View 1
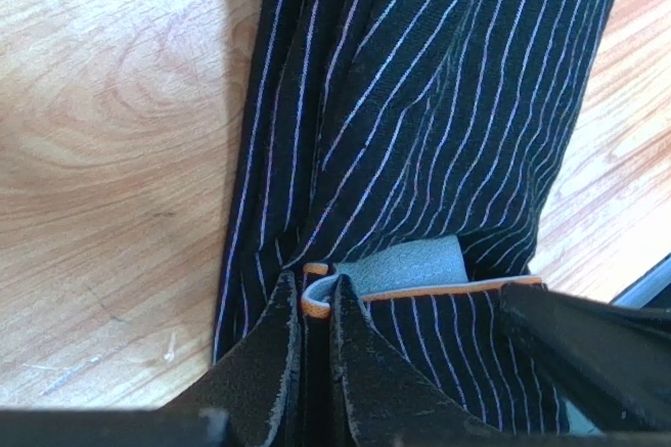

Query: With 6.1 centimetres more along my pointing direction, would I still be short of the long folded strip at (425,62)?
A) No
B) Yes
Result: A) No
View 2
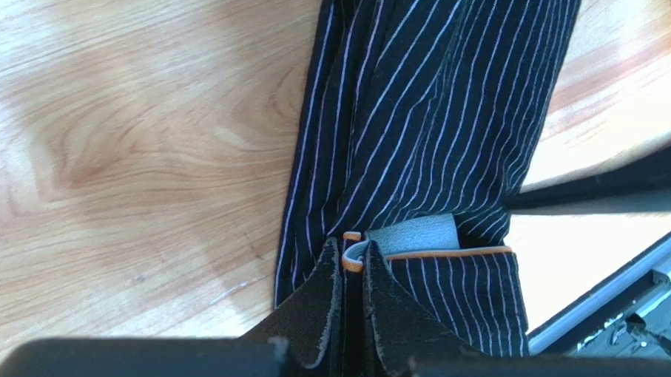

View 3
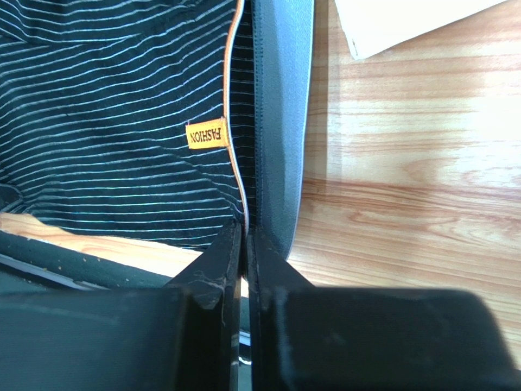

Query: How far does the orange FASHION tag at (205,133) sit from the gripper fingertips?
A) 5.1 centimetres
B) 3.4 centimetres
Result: A) 5.1 centimetres
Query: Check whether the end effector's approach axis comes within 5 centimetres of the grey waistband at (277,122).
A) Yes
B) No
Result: A) Yes
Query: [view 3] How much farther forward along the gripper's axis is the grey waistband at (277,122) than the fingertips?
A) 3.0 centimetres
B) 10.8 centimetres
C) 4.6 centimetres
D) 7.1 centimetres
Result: A) 3.0 centimetres
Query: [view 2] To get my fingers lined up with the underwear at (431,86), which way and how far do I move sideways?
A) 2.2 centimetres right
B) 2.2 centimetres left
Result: A) 2.2 centimetres right
